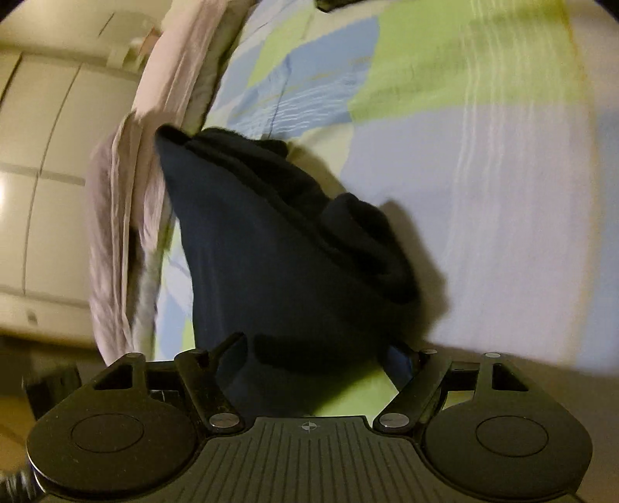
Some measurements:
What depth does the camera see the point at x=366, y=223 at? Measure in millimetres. Somewhere near 129 mm.
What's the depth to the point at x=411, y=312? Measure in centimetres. I'd say 11.9 cm.
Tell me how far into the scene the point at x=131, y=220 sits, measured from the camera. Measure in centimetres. Around 60.8 cm.
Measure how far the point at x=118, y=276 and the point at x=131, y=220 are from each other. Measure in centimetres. My estimate is 14.7 cm.
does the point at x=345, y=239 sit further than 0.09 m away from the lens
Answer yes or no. Yes.
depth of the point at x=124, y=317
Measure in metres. Roughly 0.645 m from the viewpoint.
